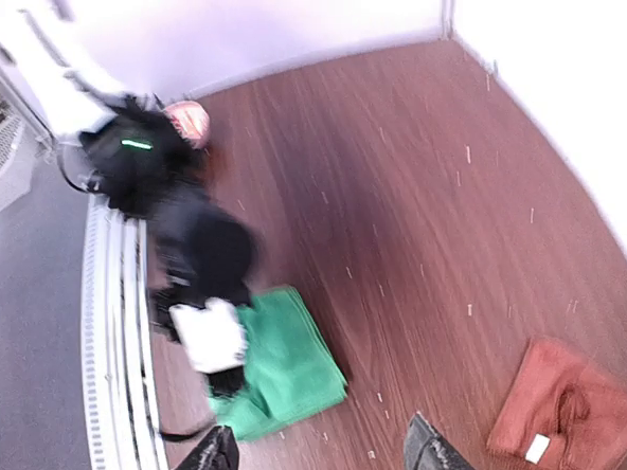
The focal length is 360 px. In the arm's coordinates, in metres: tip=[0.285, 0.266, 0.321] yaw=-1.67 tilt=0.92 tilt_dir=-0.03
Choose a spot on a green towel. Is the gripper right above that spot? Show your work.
Green towel: at (292, 375)
Where the gripper would land: (350, 434)
Offset right in the image ≈ -0.061 m
Offset up in the image ≈ 0.069 m
Image right, in the arm's axes = (cos(yaw), sin(yaw)) = (cos(-1.67), sin(-1.67)) = (-0.099, -0.995)
Image up, in the arm's axes = (-sin(yaw), cos(yaw)) = (0.995, -0.099)
Move = offset right * image right + offset up * image up = -0.061 * (-0.099, -0.995) + 0.069 * (0.995, -0.099) = (0.075, 0.054) m
Target = tip + move = (0.285, 0.266) + (0.075, 0.054) = (0.360, 0.320) m
Length of the move = sqrt(0.075^2 + 0.054^2) = 0.092 m
Lined up (within 0.02 m)? 0.092 >= 0.02, so no
